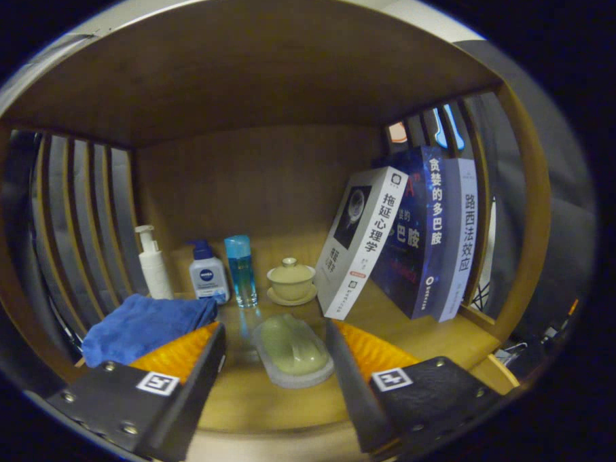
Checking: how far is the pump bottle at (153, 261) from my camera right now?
30.6 cm
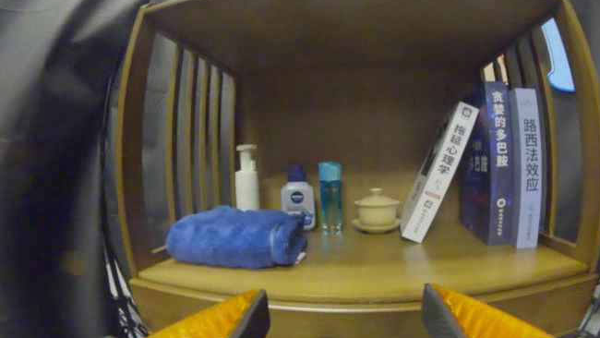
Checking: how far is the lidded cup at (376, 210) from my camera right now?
49.5 cm
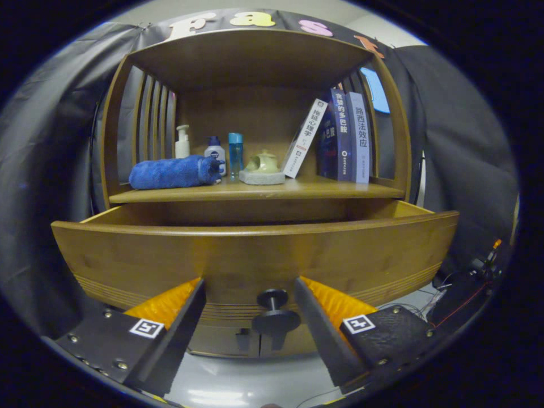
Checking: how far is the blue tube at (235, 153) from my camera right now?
50.1 cm
